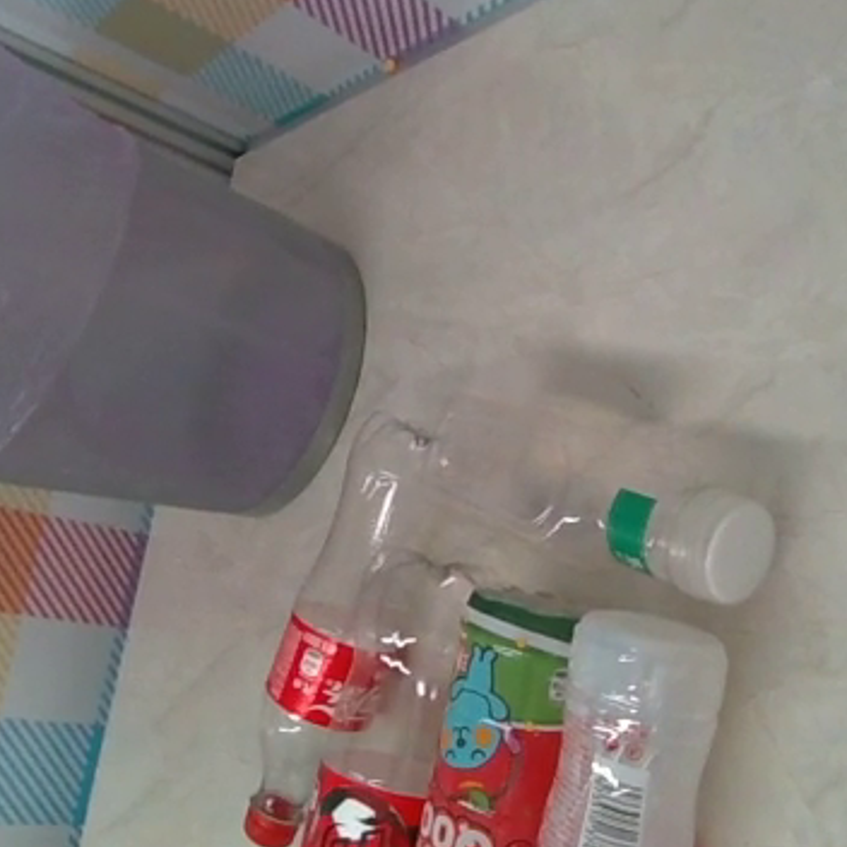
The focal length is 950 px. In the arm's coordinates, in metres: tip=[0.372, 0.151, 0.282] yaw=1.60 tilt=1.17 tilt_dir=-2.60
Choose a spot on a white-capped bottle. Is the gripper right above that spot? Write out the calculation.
White-capped bottle: at (646, 677)
Where the gripper would land: right of the image
Error right in the image ≈ -0.125 m
Error up in the image ≈ 0.054 m
Image right, in the arm's axes = (cos(yaw), sin(yaw)) = (cos(1.60), sin(1.60)) = (-0.029, 1.000)
Image up, in the arm's axes = (-sin(yaw), cos(yaw)) = (-1.000, -0.029)
Move = error right × image right + error up × image up = -0.125 × (-0.029, 1.000) + 0.054 × (-1.000, -0.029) = (-0.050, -0.127) m
New position = tip + move = (0.372, 0.151) + (-0.050, -0.127) = (0.322, 0.024) m
Distance to move = √((-0.050)² + (-0.127)²) = 0.136 m
Lined up (within 0.02 m)? 0.136 ≥ 0.02, so no
